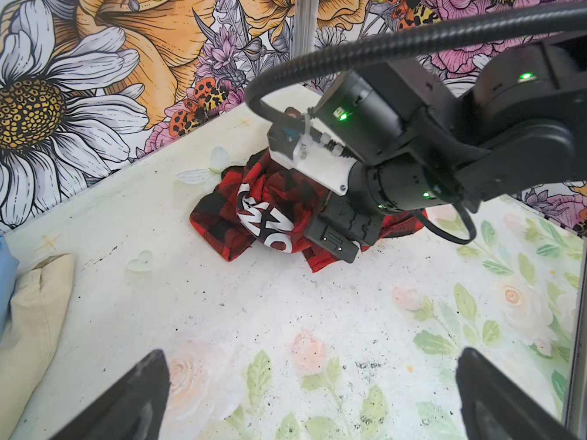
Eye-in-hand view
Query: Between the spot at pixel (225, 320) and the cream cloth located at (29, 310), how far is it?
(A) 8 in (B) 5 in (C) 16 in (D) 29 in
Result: A
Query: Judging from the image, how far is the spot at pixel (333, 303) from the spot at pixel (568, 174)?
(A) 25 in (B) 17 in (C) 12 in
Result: C
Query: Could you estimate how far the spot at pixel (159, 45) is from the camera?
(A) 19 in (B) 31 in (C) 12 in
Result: A
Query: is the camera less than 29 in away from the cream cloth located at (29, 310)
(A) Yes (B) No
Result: A
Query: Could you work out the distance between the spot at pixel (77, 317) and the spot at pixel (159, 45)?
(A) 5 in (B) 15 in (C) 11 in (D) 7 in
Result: B
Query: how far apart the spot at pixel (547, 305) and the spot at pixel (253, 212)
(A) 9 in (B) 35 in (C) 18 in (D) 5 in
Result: C
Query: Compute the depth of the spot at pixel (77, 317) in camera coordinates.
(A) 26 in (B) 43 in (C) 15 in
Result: C
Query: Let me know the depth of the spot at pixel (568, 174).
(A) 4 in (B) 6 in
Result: B
